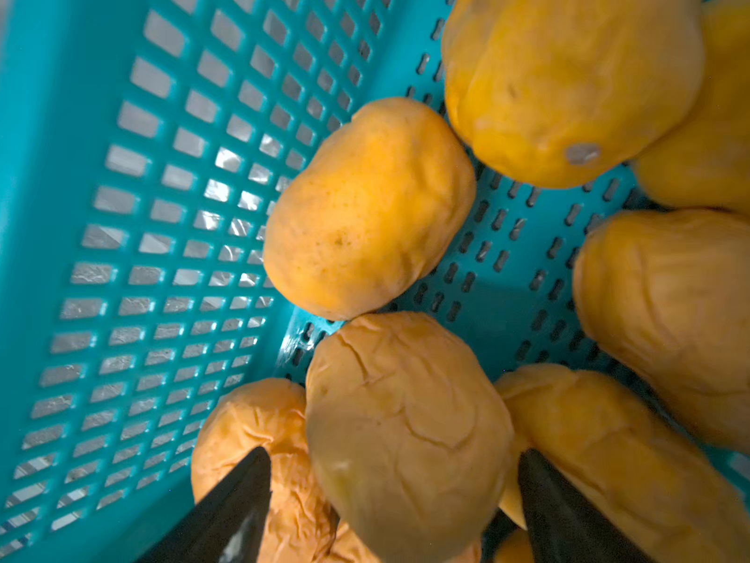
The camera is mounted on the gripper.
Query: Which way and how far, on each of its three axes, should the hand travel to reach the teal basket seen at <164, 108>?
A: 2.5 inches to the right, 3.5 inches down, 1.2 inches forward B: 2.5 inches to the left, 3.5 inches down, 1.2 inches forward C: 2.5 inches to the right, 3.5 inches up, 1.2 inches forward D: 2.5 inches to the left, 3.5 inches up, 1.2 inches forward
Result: D
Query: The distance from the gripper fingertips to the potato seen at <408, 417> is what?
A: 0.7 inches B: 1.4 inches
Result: A
